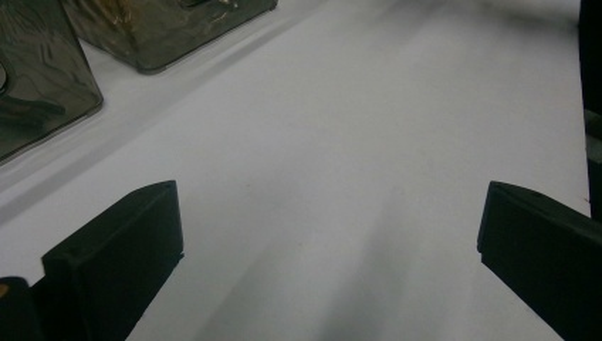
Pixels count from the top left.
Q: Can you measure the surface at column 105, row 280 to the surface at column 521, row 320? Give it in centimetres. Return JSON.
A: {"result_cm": 15.7}
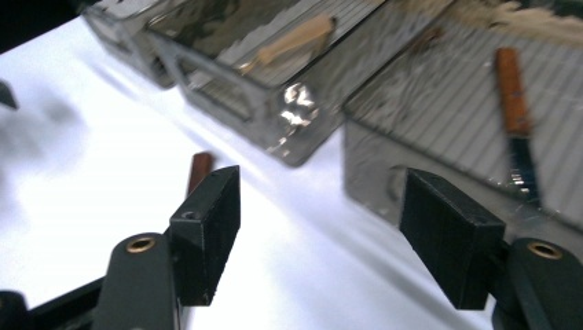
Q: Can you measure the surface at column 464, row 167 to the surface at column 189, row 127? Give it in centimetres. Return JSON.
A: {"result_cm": 22.4}
